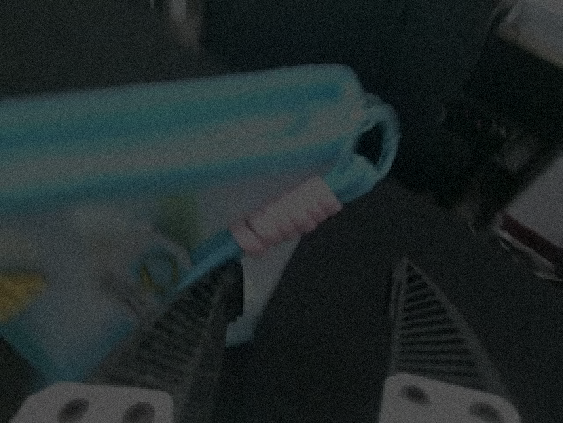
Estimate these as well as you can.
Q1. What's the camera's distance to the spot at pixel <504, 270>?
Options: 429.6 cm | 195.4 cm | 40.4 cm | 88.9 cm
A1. 40.4 cm

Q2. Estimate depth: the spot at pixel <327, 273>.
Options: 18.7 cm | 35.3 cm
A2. 35.3 cm

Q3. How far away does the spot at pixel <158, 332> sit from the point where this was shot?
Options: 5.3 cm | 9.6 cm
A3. 9.6 cm

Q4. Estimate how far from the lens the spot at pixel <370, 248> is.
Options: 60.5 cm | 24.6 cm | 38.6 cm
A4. 38.6 cm

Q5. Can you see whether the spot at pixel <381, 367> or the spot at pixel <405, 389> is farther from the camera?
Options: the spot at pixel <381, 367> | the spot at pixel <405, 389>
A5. the spot at pixel <381, 367>

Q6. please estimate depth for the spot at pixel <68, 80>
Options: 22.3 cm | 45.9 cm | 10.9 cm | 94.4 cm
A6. 45.9 cm

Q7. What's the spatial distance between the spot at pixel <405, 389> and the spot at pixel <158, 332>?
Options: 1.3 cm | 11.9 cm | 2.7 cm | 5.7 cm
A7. 5.7 cm

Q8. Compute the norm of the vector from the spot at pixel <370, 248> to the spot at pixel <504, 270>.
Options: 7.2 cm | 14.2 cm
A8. 14.2 cm

